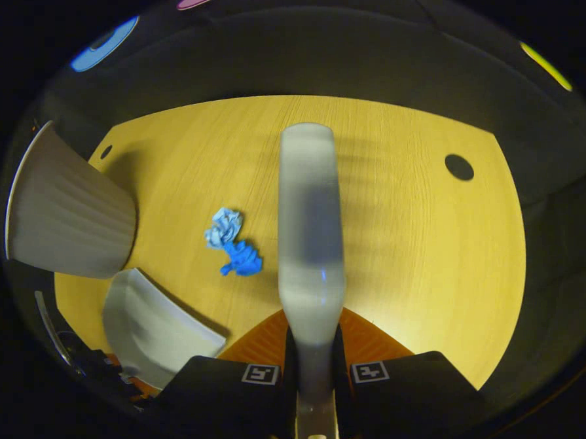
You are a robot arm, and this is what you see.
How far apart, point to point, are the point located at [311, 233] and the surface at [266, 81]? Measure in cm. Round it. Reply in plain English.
Going straight from the point located at [311, 233] to the surface at [266, 81] covers 35cm.

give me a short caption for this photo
a gripper holds a long grey object above a wooden table with crumpled blue scraps on it.

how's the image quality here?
a bit soft and grainy, with fisheye distortion

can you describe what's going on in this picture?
a gripper is holding a long, pale grey object over a yellowish wood-grain table, with two crumpled blue pieces lying nearby. on the left there's a grey bin-like container and a pale scoop that looks like a dustpan. the area around the table is dark.

